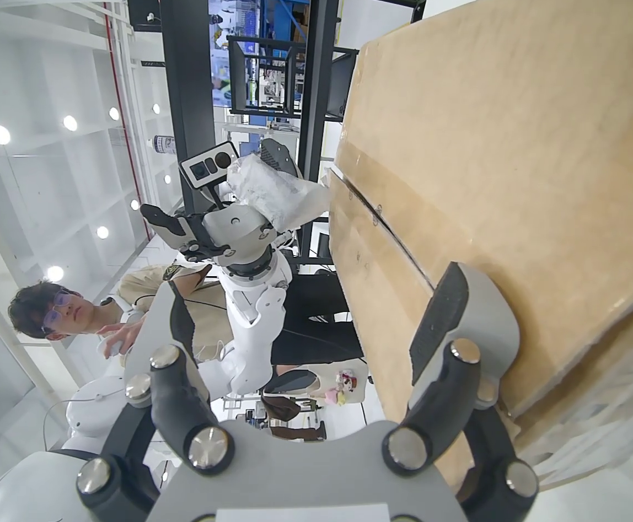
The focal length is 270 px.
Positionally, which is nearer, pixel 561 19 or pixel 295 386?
pixel 561 19

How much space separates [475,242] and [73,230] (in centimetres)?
550.7

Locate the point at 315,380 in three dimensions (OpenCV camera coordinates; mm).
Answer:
(-13, 563, 1236)

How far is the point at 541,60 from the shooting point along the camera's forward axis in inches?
2.84

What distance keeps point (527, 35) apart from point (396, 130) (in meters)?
0.096

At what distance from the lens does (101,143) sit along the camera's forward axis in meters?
4.333

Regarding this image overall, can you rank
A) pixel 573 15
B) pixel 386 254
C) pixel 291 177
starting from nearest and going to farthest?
pixel 573 15 → pixel 386 254 → pixel 291 177

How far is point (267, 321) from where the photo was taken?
1.421 ft

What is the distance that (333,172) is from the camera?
0.335 metres

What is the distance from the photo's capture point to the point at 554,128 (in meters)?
0.070

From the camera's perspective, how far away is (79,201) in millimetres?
4146

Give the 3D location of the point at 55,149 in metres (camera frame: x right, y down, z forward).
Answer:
(-3.793, -1.599, 3.611)

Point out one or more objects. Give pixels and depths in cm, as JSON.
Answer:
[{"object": "box lid", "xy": [499, 156], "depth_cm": 9.0}, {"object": "tape scrap", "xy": [268, 189], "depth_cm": 24.4}]

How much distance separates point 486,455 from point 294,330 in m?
0.893

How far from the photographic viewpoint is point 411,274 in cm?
14.9

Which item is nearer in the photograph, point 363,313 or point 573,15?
point 573,15

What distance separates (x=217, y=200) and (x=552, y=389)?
309 millimetres

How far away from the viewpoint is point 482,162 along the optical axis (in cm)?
9.8
